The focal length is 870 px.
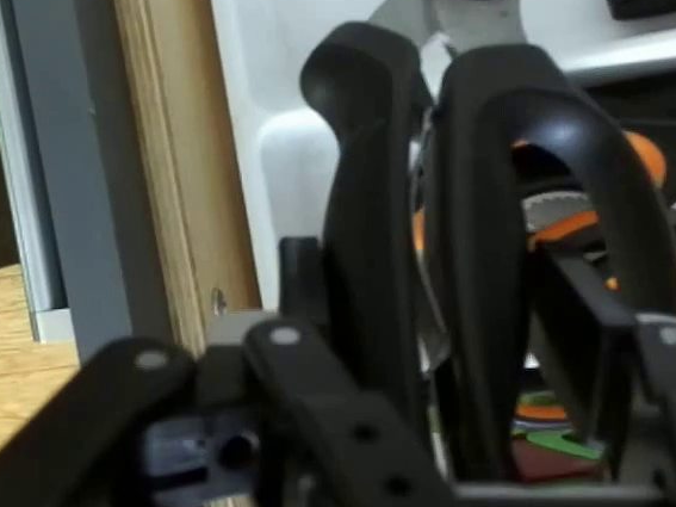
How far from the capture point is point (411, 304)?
0.15 m

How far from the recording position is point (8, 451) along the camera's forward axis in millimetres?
100

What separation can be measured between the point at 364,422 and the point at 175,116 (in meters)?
0.19

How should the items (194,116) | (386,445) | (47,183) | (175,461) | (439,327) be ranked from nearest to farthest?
1. (386,445)
2. (175,461)
3. (439,327)
4. (47,183)
5. (194,116)

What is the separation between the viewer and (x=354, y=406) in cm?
10.4

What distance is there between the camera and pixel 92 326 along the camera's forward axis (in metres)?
0.25

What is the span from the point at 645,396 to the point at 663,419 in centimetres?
1.3

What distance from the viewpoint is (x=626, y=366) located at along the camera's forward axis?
0.14 metres

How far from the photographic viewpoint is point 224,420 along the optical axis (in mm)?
102

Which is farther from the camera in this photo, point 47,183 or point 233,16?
point 233,16

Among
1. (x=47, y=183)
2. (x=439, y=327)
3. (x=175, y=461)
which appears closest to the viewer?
(x=175, y=461)

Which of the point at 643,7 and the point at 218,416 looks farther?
the point at 643,7

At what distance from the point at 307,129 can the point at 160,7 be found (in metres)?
0.07

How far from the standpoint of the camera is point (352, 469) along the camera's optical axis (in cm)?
9.3

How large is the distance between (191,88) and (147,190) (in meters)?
0.04

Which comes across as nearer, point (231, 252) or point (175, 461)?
point (175, 461)

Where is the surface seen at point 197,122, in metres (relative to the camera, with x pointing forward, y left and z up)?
(0.287, 0.047, 0.044)

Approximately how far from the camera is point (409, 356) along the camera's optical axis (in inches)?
5.89

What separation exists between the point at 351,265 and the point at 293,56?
0.627 ft

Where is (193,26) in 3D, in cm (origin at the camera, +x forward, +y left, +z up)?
(29.5, 5.0, 7.8)

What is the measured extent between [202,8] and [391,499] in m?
0.25

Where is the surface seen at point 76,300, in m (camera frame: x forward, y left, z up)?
(0.254, 0.077, -0.014)

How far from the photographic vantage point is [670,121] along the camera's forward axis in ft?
0.91
